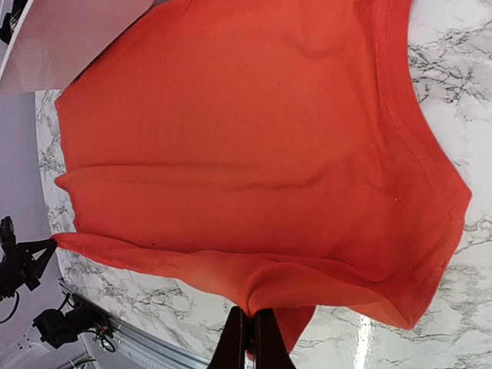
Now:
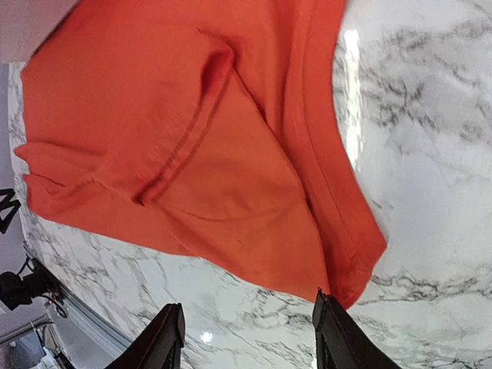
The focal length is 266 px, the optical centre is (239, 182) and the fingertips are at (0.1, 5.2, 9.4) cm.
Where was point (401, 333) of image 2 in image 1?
[489, 272]
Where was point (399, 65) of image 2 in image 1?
[453, 57]
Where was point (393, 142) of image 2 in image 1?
[460, 114]
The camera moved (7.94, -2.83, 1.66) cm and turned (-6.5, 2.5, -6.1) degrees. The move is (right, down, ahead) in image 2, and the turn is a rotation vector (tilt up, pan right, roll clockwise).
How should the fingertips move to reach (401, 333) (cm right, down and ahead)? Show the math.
Match in image 1: (489, 272)
Lens distortion: too large to triangulate
Estimated depth ≈ 14.6 cm
Right of the camera ≈ 11.8 cm
Down from the camera ≈ 10.9 cm
Offset = (right, down, depth) − fingertips = (11.8, 10.9, 14.6) − (0.1, 5.2, 9.4) = (11.7, 5.7, 5.2) cm
Between the fingers? no
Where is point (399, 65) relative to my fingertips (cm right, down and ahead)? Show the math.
Match in image 1: (453, 57)
Lens distortion: too large to triangulate
Estimated depth ≈ 12.3 cm
Right of the camera ≈ 9.2 cm
Down from the camera ≈ -6.7 cm
Offset = (right, down, depth) − fingertips = (9.2, -6.7, 12.3) − (0.1, 5.2, 9.4) = (9.1, -11.9, 2.9) cm
Between the fingers? no
